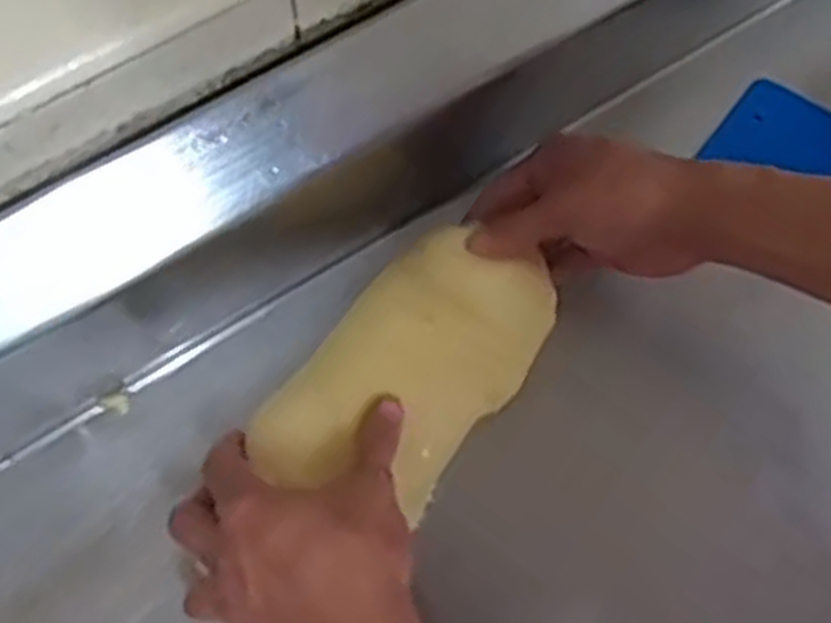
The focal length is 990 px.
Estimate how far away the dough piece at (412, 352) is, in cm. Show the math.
Opposite edges: (472, 229), (280, 487)
Physical size ~ 16.1 cm
Apparent size = sqrt((472 - 280)**2 + (487 - 229)**2) = 322 px
Distance from the camera = focal length * physical size / apparent size = 990 * 16.1 / 322 = 49.5 cm
